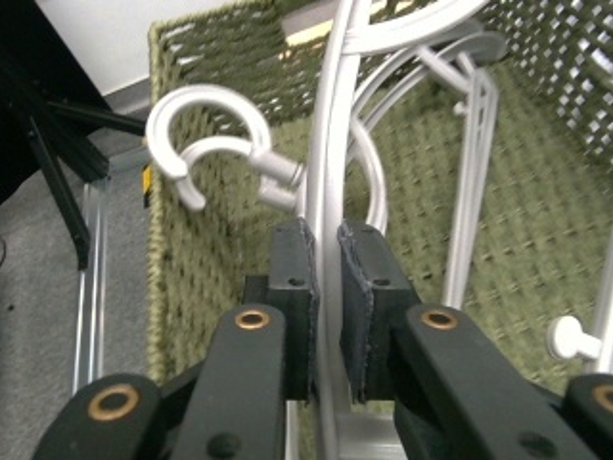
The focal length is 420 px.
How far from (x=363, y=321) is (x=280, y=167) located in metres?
0.15

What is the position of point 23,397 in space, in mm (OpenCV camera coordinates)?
(-684, 406, 956)

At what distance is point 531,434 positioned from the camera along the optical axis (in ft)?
0.17

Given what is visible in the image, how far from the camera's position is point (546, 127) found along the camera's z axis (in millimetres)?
305

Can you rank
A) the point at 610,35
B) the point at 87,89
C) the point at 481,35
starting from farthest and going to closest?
the point at 87,89, the point at 481,35, the point at 610,35

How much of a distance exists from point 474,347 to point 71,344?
1.16 metres

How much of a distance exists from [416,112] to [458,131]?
0.125 ft

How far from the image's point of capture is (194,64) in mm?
312

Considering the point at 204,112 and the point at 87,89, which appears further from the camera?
the point at 87,89

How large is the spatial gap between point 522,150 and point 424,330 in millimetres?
274

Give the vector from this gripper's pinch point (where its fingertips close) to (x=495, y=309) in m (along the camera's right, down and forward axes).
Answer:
(0.108, 0.039, 0.136)

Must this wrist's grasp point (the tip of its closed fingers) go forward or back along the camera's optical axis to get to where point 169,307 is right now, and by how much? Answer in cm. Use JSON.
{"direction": "forward", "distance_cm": 5.8}

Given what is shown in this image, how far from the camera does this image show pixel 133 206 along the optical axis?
121.5 centimetres

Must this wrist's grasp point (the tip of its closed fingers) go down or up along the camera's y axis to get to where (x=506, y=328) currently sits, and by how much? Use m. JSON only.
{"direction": "down", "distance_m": 0.049}

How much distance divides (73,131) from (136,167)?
207 millimetres

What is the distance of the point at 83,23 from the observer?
3.912 feet

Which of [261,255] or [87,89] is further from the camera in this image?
[87,89]

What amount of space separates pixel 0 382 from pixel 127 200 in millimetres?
577

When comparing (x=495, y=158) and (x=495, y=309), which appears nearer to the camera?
(x=495, y=309)

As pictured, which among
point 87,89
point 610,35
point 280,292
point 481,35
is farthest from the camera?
point 87,89

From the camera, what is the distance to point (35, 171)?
1.24 m

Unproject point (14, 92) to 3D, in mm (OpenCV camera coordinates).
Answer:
(-725, -340, 980)

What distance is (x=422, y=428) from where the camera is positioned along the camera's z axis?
0.228 ft

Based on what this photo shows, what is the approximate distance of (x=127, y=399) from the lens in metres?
0.06

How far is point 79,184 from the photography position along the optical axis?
51.47 inches

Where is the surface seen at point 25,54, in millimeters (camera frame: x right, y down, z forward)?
(-707, -442, 995)

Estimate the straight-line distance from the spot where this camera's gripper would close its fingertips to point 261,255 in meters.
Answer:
0.19
